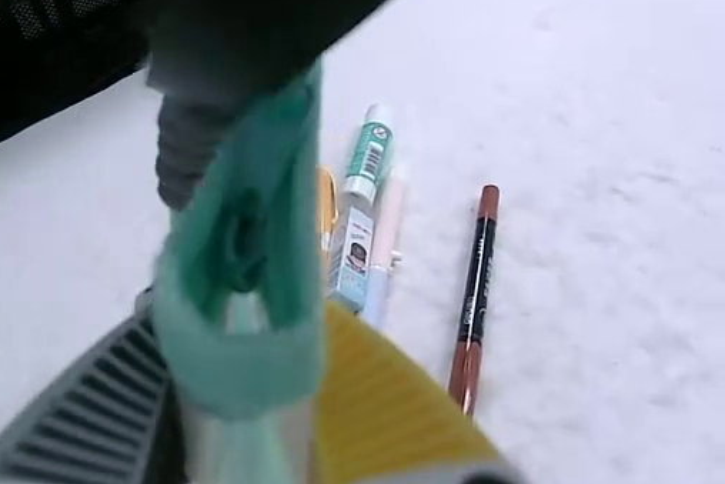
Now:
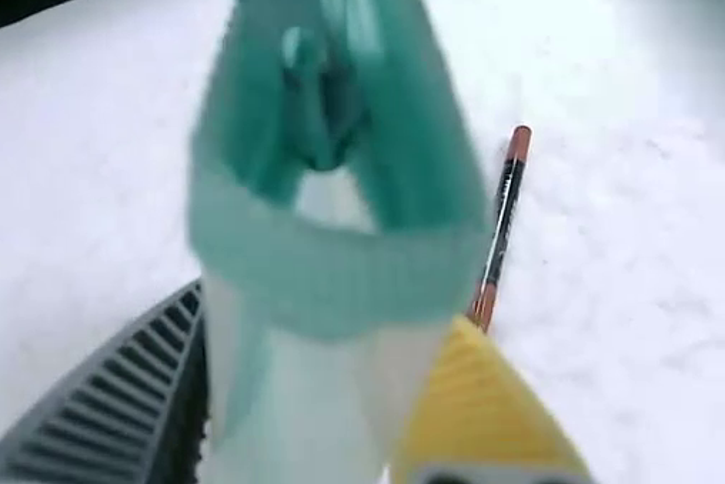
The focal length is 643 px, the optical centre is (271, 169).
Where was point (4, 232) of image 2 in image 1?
[6, 341]
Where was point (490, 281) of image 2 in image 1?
[474, 339]
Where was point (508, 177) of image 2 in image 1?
[481, 236]
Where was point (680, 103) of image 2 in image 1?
[636, 148]
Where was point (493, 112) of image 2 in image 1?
[462, 175]
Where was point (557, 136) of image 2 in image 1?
[525, 192]
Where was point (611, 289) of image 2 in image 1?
[593, 334]
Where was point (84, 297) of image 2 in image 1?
hidden
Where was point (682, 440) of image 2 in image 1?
[677, 477]
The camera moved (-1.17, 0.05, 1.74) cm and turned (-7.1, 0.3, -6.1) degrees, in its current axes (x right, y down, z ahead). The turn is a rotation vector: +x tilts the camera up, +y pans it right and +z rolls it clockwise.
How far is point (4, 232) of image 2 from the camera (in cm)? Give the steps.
Same point in image 1: (6, 341)
Lens distortion: small
Without the rotation = (6, 341) rotated by (7.1, -0.3, 6.1) degrees = (-4, 230)
Shift in x = -4 − 4 = -8 px, too small to triangulate
Depth ≈ 34.8 cm
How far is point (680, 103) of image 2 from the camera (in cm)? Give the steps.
Same point in image 1: (636, 148)
Lens distortion: small
Without the rotation = (636, 148) rotated by (7.1, -0.3, 6.1) degrees = (639, 107)
Shift in x = 639 − 680 = -41 px
Pixels from centre = 639 − 271 = 368 px
Depth = (focal length × move right − pixels from centre × move ahead) ÷ shift = (643 × (-1.17) − 368 × 1.74) ÷ (-41) = (-752.31 − 640.32) ÷ (-41) = -1392.63 ÷ (-41) = 34.0 cm
